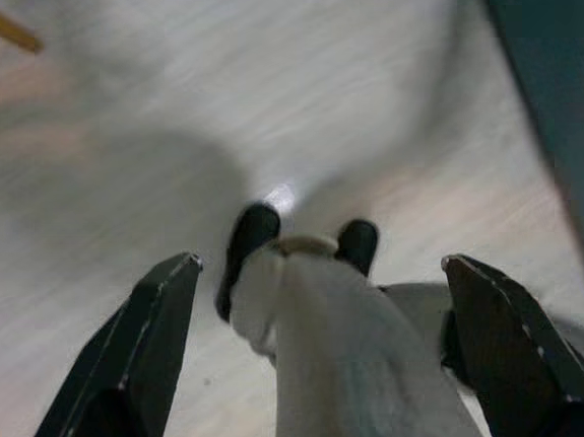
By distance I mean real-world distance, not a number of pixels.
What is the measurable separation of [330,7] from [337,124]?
164 millimetres

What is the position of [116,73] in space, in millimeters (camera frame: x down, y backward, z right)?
(-197, -560, -239)

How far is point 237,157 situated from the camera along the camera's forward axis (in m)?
0.609

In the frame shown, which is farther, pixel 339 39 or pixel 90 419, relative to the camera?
pixel 339 39

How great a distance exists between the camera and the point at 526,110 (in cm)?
68.1

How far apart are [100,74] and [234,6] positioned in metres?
0.205

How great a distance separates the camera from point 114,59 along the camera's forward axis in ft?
1.825

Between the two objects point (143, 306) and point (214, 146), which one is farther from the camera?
point (214, 146)

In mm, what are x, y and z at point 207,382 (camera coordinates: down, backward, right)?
(258, -650, -132)

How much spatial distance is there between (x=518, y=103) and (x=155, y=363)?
74.2 cm

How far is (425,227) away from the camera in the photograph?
667 mm

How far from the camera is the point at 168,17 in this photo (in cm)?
55.8

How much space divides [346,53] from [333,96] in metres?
0.065

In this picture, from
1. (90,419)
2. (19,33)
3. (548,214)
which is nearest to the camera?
(90,419)

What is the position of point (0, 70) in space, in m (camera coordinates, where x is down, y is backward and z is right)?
(-0.191, -0.533, -0.376)

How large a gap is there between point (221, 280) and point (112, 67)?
338mm

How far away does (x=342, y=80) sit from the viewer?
60.5 cm

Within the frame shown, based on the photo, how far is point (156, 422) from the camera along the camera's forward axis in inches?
3.19

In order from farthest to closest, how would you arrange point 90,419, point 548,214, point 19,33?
point 548,214 > point 19,33 > point 90,419

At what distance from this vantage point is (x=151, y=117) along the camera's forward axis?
57.9 cm

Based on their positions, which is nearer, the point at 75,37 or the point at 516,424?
the point at 516,424

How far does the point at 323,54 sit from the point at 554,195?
1.547 ft

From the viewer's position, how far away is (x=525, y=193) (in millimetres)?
688
